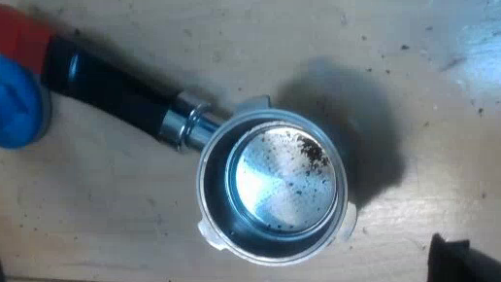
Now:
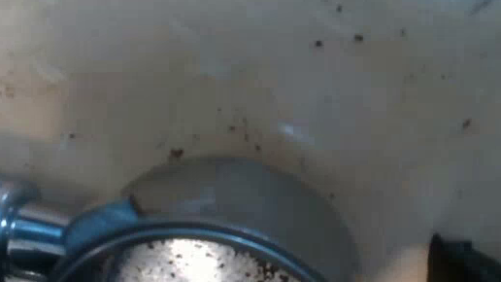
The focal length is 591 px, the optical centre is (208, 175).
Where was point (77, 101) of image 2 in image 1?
[248, 72]
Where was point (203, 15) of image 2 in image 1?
[322, 45]
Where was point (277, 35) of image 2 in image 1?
[352, 62]
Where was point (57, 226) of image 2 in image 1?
[220, 125]
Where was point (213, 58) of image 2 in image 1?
[320, 66]
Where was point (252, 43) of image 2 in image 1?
[340, 63]
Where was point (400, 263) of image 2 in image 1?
[380, 192]
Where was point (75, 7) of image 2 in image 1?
[265, 27]
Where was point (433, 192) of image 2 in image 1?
[404, 156]
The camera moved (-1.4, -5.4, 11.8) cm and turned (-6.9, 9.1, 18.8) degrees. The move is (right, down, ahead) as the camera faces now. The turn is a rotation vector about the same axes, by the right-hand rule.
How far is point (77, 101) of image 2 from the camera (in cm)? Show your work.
Match in image 1: (248, 72)
Lens distortion: small
Without the rotation = (248, 72) rotated by (6.9, -9.1, -18.8) degrees = (107, 5)
Shift in y = 5 − 101 = -96 px
Pixels from centre = 5 − 175 = -170 px
Depth = (focal length × move down − pixels from centre × move ahead) ÷ shift = (591 × (-5.4) − (-170) × 11.8) ÷ (-96) = (-3191.4 − (-2006)) ÷ (-96) = -1185.4 ÷ (-96) = 12.3 cm
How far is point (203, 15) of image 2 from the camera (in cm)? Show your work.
Match in image 1: (322, 45)
Lens distortion: small
Without the rotation = (322, 45) rotated by (6.9, -9.1, -18.8) degrees = (170, -44)
Shift in y = -44 − 15 = -59 px
Pixels from centre = -44 − 175 = -219 px
Depth = (focal length × move down − pixels from centre × move ahead) ÷ shift = (591 × (-5.4) − (-219) × 11.8) ÷ (-59) = (-3191.4 − (-2584.2)) ÷ (-59) = -607.2 ÷ (-59) = 10.3 cm
